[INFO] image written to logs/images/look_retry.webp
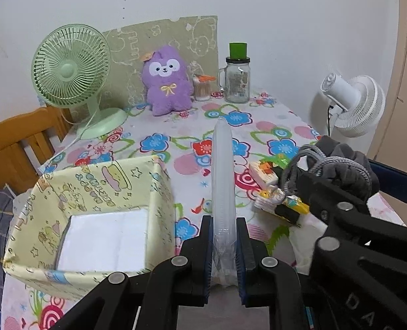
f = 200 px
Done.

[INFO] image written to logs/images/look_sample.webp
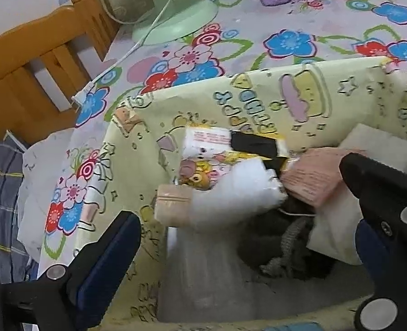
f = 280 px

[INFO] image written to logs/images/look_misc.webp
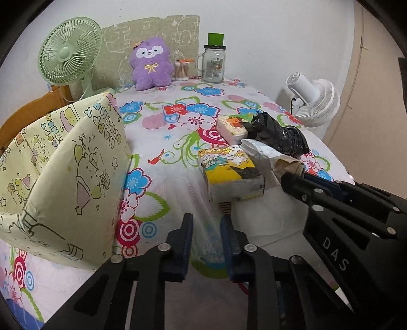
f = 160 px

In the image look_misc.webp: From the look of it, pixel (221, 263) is 12 cm from the camera.
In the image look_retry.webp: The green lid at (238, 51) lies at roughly 51 cm from the camera.
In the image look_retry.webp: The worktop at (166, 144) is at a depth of 45 cm.
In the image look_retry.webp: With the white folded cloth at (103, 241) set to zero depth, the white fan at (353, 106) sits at 37 cm.
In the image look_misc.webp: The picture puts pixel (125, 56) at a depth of 40 cm.
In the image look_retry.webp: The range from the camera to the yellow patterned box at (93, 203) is 27 cm.
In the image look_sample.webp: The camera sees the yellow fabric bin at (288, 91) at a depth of 17 cm.
